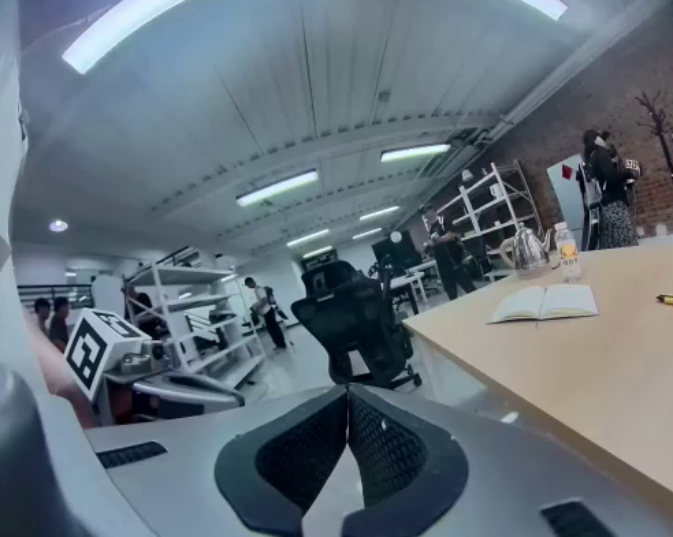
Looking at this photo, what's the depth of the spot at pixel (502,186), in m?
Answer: Looks like 2.50 m.
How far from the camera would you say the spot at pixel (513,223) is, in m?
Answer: Around 2.55 m.
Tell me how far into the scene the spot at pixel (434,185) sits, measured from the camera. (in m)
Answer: Roughly 4.67 m from the viewpoint.
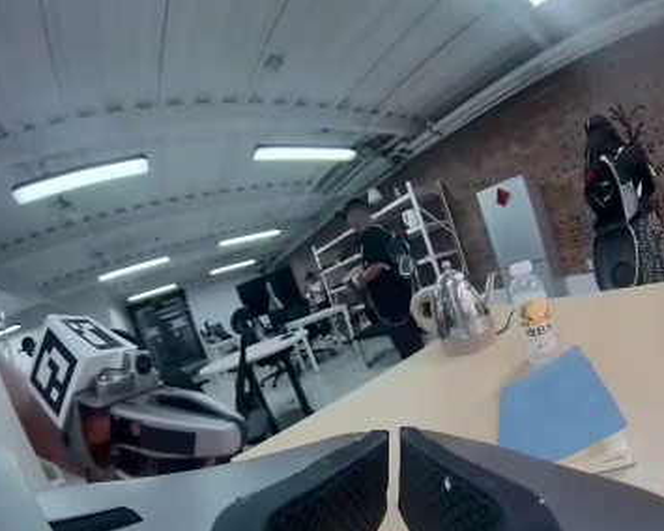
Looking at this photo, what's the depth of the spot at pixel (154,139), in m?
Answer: Looks like 2.47 m.
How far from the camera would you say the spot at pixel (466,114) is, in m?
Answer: Around 2.78 m.
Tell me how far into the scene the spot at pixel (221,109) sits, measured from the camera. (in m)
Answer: Roughly 2.37 m from the viewpoint.
